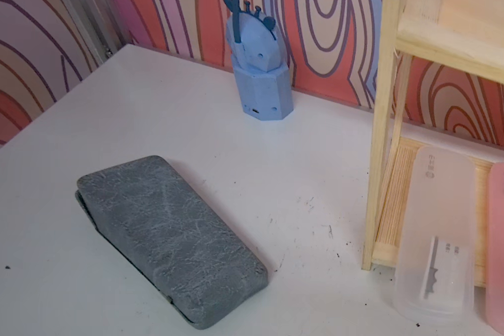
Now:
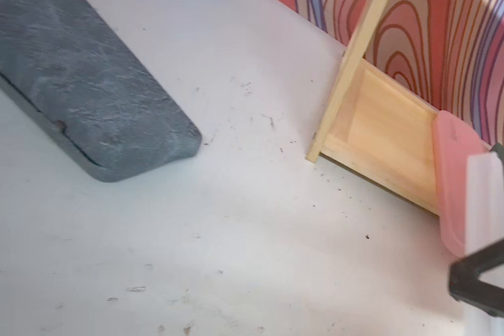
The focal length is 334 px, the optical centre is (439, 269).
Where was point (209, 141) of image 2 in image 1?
[278, 267]
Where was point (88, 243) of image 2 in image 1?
out of view
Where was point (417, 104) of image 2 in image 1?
[471, 162]
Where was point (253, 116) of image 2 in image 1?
[315, 229]
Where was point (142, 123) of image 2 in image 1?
[220, 279]
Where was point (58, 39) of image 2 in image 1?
[169, 230]
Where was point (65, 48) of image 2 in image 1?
[172, 236]
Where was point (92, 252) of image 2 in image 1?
out of view
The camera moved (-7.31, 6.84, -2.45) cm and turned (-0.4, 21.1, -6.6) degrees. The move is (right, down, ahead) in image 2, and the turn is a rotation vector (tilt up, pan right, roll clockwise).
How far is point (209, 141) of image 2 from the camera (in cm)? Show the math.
Match in image 1: (278, 267)
Lens distortion: small, but non-square pixels can throw off triangulation
Depth by eye ≈ 26.8 cm
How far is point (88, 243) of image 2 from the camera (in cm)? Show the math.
Match in image 1: out of view, so can't triangulate
Depth by eye ≈ 19.1 cm
